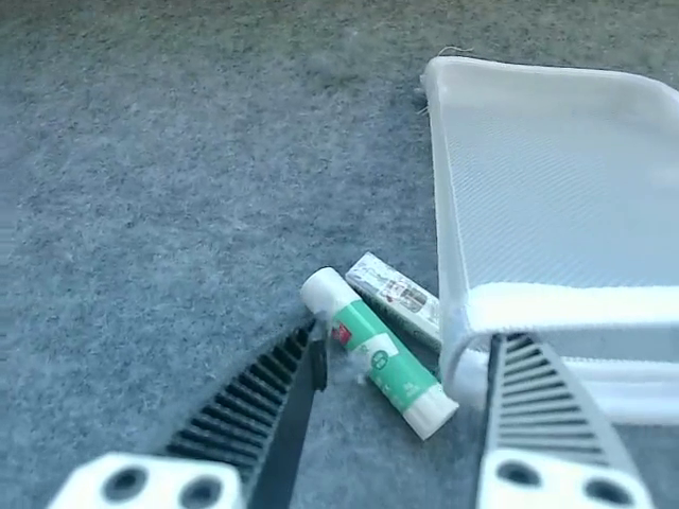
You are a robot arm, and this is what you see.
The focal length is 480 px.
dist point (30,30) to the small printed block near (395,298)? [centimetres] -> 39.7 centimetres.
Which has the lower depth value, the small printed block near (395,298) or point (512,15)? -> The small printed block near (395,298).
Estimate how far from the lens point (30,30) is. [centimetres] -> 40.3 centimetres.
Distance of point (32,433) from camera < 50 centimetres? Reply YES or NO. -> YES.
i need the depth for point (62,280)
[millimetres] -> 257 millimetres.
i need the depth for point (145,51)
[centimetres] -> 37.3 centimetres.
